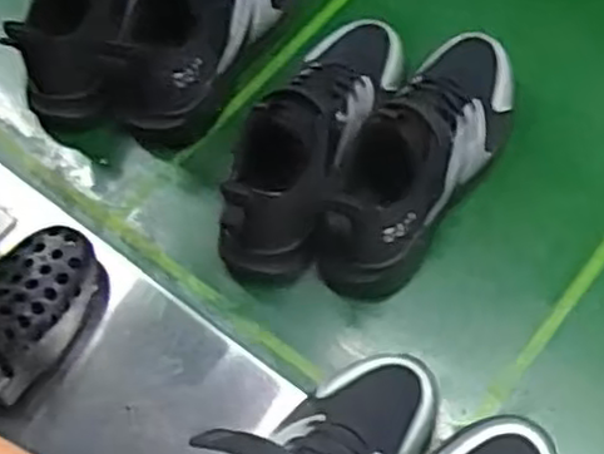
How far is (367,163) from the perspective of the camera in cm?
62.2

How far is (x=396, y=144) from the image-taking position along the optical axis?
619 mm

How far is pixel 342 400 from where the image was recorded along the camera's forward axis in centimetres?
58.8

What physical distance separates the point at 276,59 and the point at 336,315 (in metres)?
0.248

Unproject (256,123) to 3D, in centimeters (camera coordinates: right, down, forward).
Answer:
(-3.3, -7.6, 65.5)

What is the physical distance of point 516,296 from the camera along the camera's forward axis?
67.8 centimetres

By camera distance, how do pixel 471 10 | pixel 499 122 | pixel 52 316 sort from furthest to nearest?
pixel 471 10 > pixel 499 122 > pixel 52 316

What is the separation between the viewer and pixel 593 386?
0.647 m

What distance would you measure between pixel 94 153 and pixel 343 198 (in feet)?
0.908

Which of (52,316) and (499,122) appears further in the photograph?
(499,122)

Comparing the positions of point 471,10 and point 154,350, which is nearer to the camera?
point 154,350

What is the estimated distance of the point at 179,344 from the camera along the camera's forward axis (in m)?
0.672

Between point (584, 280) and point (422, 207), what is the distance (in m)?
0.152

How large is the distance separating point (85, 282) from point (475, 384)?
1.002ft

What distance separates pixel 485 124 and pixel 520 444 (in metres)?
0.289

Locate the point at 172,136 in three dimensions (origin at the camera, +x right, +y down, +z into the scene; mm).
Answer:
(-110, -77, 772)

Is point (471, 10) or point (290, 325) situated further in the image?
point (471, 10)

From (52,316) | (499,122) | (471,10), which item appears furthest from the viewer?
(471,10)

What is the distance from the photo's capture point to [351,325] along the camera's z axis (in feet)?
2.261

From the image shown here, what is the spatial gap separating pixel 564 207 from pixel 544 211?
1.8cm

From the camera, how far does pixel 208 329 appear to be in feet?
2.200

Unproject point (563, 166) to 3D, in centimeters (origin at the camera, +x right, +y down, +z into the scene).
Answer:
(22.3, -5.2, 72.8)

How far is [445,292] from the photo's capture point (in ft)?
2.252
